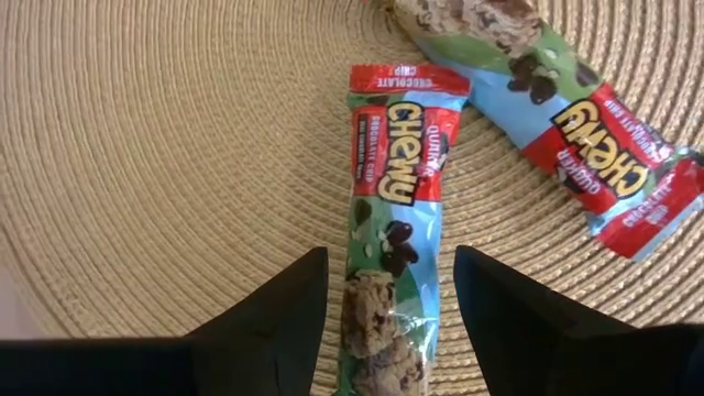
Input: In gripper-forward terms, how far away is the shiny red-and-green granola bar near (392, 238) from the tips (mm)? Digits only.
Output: 6
